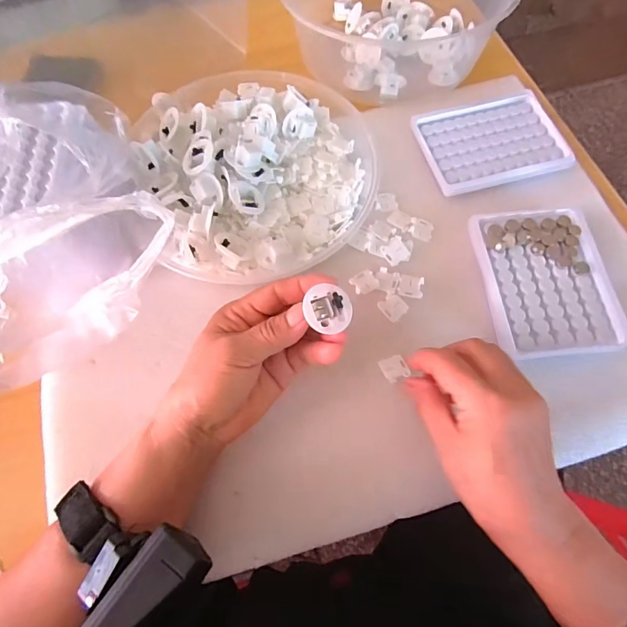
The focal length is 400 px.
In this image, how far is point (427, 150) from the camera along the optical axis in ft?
1.26

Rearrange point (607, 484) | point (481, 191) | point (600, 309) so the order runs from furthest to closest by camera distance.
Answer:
point (607, 484) → point (481, 191) → point (600, 309)

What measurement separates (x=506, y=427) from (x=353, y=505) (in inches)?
5.29

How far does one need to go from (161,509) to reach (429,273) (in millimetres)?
270

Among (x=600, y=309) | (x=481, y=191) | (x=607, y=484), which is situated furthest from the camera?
(x=607, y=484)

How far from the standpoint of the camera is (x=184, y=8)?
50.8 centimetres

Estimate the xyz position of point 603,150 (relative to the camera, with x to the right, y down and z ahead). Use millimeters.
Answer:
(962, -539, 1319)

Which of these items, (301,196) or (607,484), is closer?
(301,196)

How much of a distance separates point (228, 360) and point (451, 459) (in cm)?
15.0

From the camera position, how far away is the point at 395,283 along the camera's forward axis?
1.127ft

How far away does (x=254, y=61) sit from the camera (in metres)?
0.47

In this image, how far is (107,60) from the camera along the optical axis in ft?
1.56

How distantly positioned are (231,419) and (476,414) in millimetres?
154

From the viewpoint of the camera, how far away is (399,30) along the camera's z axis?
0.45 metres

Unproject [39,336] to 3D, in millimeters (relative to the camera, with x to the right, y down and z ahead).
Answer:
(-204, 17, 296)

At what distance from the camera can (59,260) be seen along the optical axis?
27.9cm

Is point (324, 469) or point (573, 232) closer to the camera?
point (324, 469)

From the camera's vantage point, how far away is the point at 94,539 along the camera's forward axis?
0.744 feet

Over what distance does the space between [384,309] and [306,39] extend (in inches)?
12.85

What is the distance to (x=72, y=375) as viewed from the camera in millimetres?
312

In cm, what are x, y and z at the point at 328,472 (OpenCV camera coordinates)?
(1.1, 12.2, 30.5)

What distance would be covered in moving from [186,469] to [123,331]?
0.13m

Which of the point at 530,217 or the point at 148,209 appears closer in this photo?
the point at 148,209
